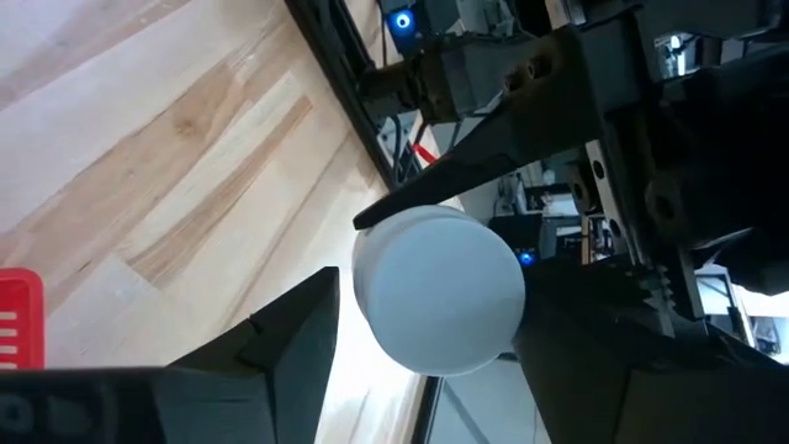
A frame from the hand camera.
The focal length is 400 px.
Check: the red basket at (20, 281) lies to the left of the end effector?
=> Yes
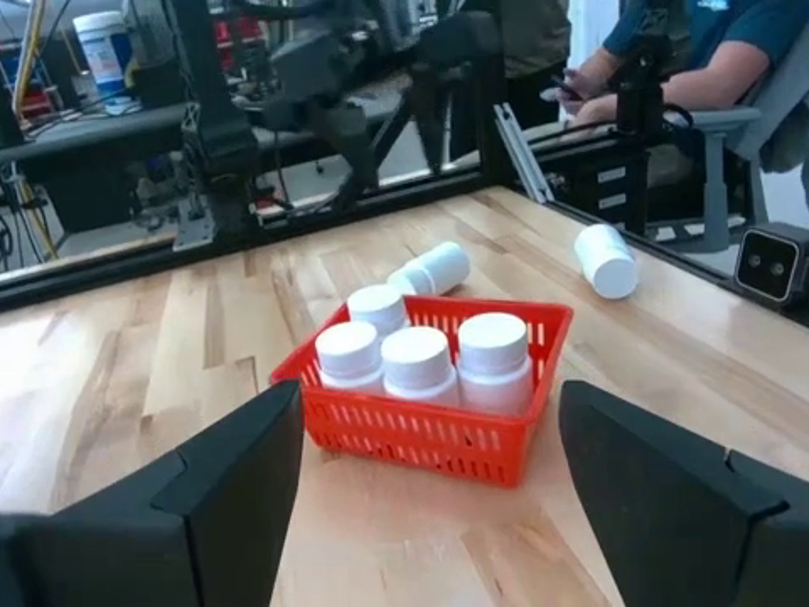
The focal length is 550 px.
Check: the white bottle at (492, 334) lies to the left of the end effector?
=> No
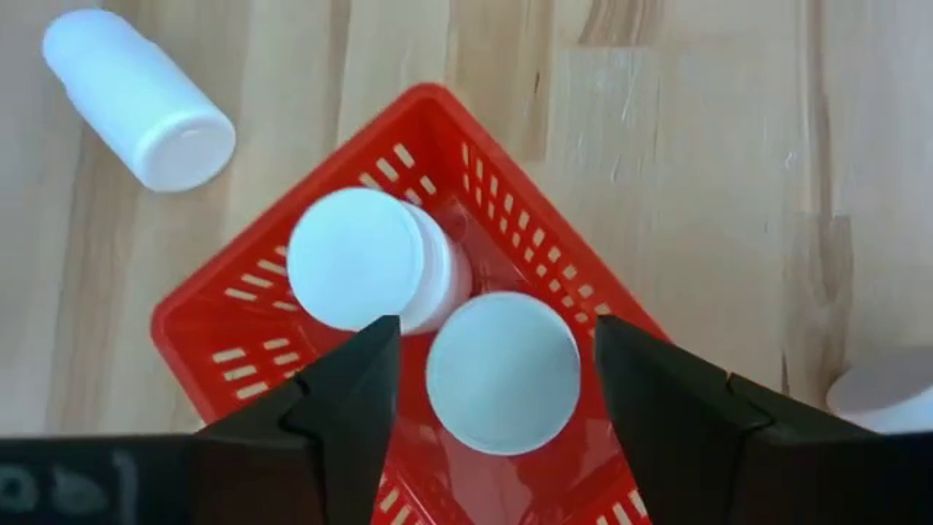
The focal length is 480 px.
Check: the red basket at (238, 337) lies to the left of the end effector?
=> Yes
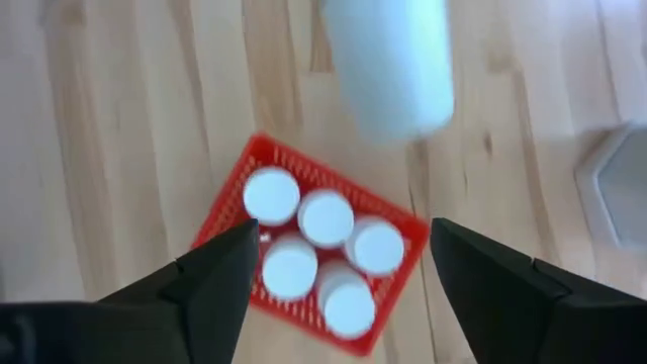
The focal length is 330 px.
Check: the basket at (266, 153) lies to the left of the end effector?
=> Yes
